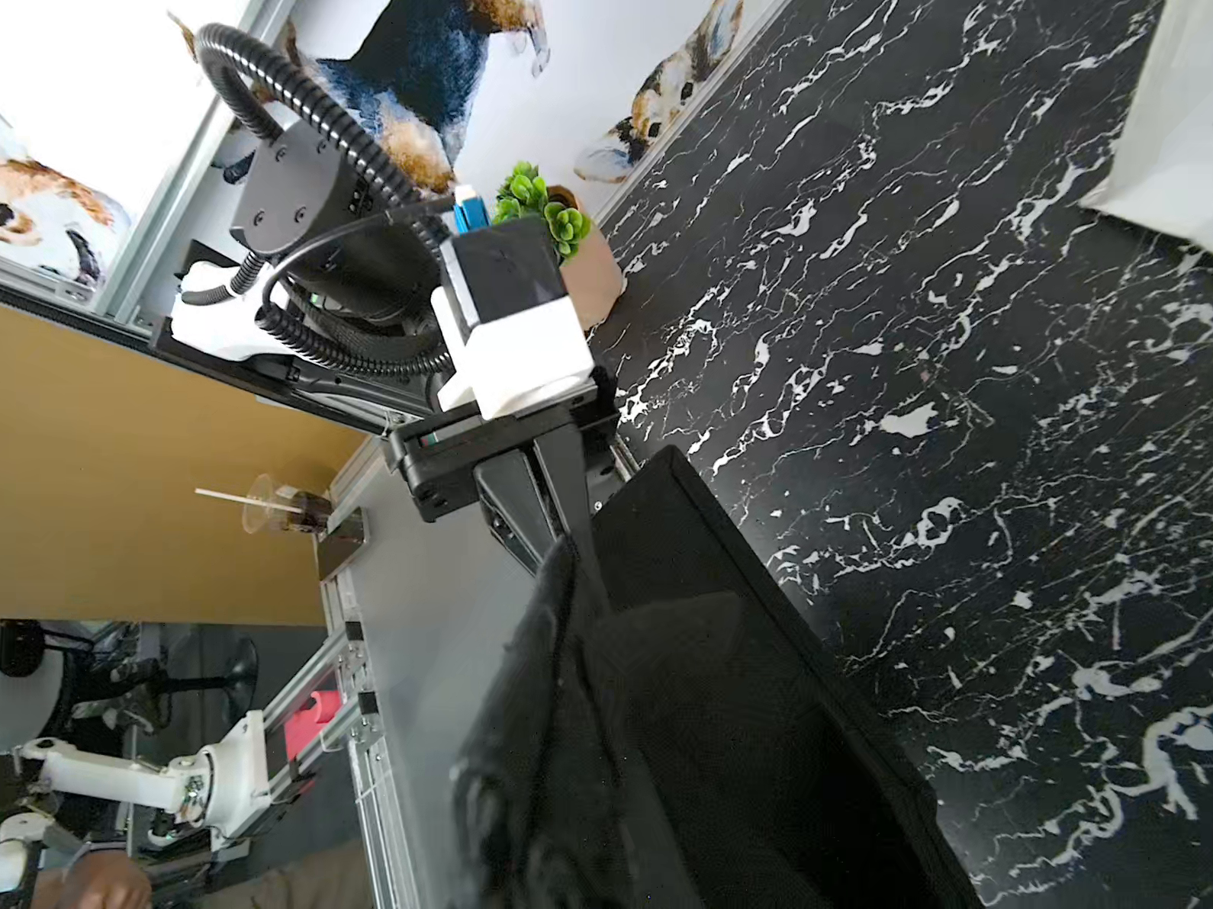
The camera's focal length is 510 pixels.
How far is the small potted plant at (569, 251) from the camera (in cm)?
57.3
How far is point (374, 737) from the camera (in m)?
0.741
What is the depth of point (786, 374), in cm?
51.7
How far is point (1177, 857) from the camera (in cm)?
30.4
